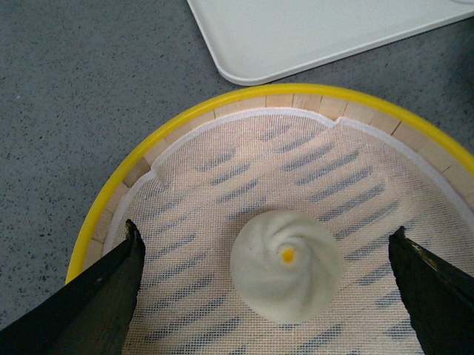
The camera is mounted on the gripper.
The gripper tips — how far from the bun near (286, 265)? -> 40 mm
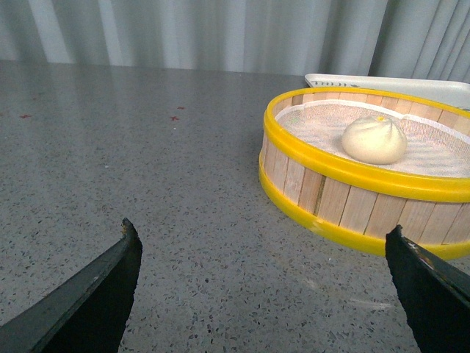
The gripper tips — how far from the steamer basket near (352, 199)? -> 123 mm
